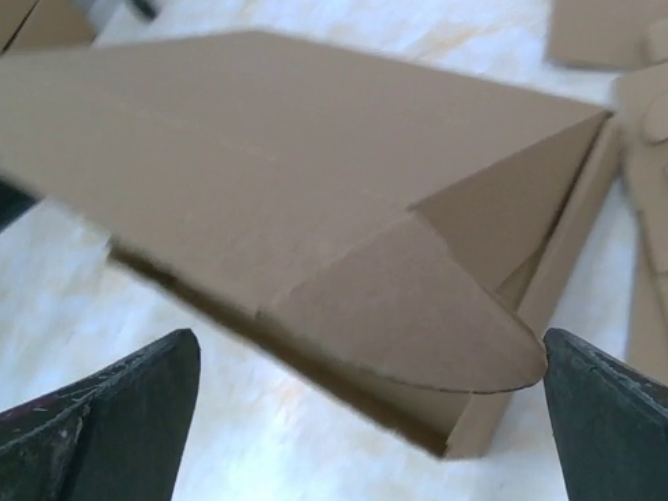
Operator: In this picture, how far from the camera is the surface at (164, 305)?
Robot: Around 17.1 in
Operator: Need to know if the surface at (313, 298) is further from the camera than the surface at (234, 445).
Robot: No
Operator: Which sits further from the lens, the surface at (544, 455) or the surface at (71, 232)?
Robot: The surface at (71, 232)
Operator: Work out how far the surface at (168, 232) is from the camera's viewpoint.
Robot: Around 5.3 in
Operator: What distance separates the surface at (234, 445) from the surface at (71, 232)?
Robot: Around 9.7 in
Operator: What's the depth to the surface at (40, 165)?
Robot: Around 6.5 in
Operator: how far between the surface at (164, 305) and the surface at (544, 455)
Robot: Around 10.9 in
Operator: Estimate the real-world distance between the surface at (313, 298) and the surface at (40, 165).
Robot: Around 3.8 in
